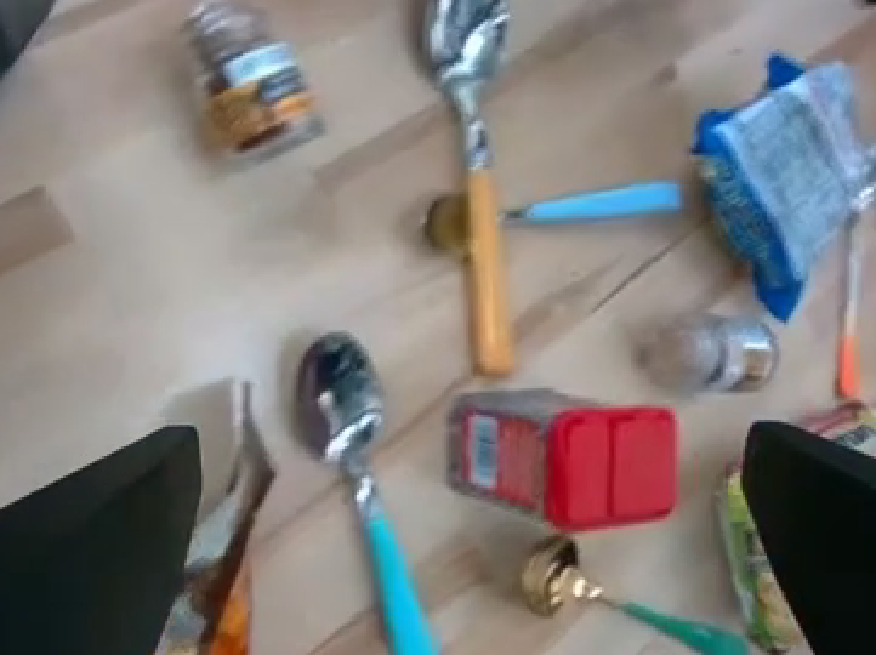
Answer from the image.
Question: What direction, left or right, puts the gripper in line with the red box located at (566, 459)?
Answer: For the red box located at (566, 459), it's right.

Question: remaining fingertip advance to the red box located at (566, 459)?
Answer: I'd say 0.17 metres.

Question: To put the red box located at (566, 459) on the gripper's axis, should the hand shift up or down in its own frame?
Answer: It's down in the gripper's frame.

